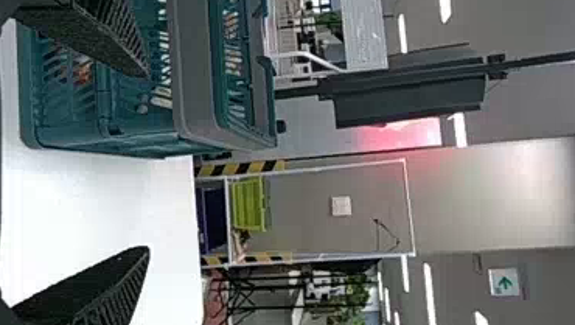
Estimate depth: the basket at (x=198, y=61). A rough figure will do.
Its depth is about 0.4 meters.
How far apart are the basket at (x=198, y=61) and the point at (x=411, y=220) in real space, point to point? A rough figure will do.
About 2.1 meters apart.
Camera distance of the point at (x=364, y=196)? A rough figure will do.
It's about 2.3 meters away.
Work out how far the point at (x=243, y=310) is from the camera's viewpoint. A rough figure will do.
Around 3.0 meters.
Need to know how much deeper the point at (x=300, y=220) is than the point at (x=232, y=3). A rough figure will do.
It's 1.7 meters deeper.
Please report the distance between the lens and the point at (x=490, y=213). A rough figure will do.
2.2 meters.
Compute the depth of the point at (x=286, y=167) in camera coordinates. A rough figure will do.
Approximately 2.4 meters.
Checking: how far is the point at (x=411, y=220) from my camera right now? A rough figure will do.
Roughly 2.2 meters.
